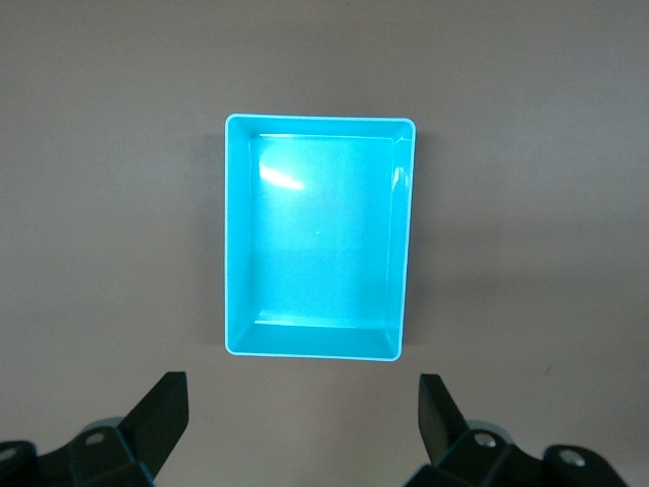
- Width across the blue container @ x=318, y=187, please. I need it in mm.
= 244
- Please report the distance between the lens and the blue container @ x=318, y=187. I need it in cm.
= 60.7
